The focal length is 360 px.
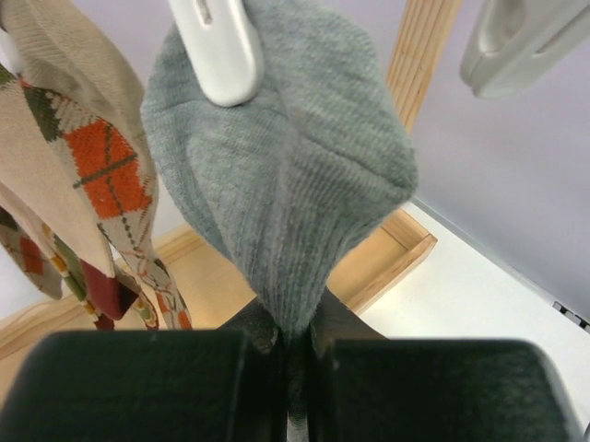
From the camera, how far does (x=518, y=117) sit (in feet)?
1.58

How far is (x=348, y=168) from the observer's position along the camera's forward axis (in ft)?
0.24

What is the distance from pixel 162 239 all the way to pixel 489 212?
0.51m

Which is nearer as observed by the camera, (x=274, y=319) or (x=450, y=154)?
(x=274, y=319)

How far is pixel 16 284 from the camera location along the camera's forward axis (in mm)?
481

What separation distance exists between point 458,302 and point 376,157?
50.6cm

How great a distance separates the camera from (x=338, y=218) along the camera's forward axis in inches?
3.04

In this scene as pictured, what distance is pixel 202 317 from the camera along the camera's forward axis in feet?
1.54

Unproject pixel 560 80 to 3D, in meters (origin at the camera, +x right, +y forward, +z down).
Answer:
(0.312, 0.427, -0.171)

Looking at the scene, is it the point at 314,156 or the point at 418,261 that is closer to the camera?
the point at 314,156

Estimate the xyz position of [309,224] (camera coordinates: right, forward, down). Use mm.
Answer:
(2, 78, 0)

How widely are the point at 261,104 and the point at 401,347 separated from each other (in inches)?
2.45

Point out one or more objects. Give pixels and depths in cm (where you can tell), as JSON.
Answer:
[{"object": "plain grey sock", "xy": [285, 175], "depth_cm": 7.7}, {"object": "empty clip", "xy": [525, 41]}, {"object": "argyle sock", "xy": [83, 175]}, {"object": "white clip", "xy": [220, 46]}]

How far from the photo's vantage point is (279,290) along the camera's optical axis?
8.6cm

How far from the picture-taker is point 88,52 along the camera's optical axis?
115 millimetres

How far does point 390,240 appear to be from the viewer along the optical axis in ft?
1.85

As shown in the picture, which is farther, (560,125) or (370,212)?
(560,125)

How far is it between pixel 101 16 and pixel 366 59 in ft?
1.71
